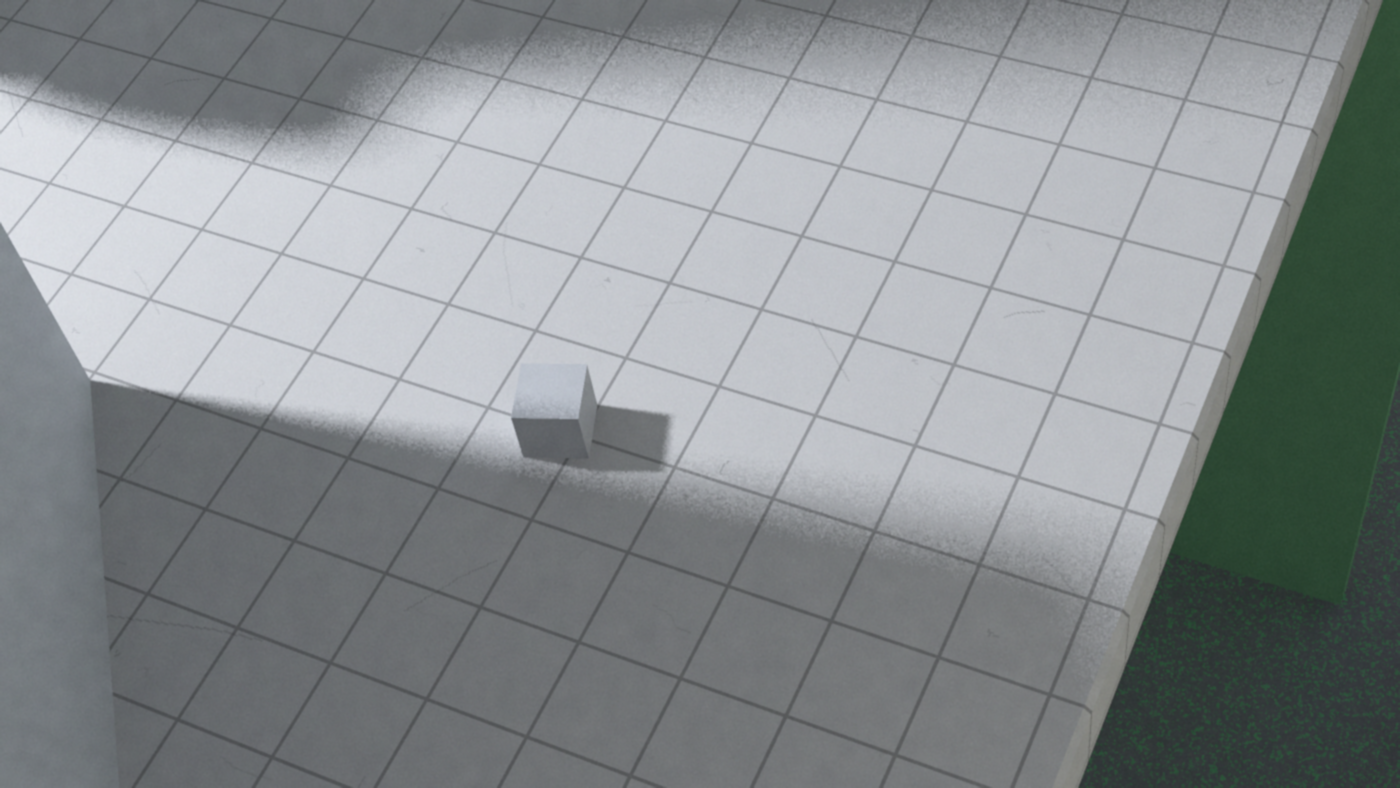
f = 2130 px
camera range to the cube at x=554, y=410 (metres):
0.579
the surface at x=581, y=439 z distance from camera (metres):
0.584
the surface at x=581, y=366 distance to camera (metres):
0.587
the surface at x=100, y=645 z-depth (metres):
0.563
proximity winner the surface at x=51, y=521 vs the surface at x=1273, y=588:
surface at x=51, y=521
camera-to-surface at x=332, y=550 distance (metres):
0.582
point-to-point distance the surface at x=100, y=645–the cube at x=554, y=410 (metres):
0.135
the surface at x=87, y=479 depth from viewpoint (metres):
0.595
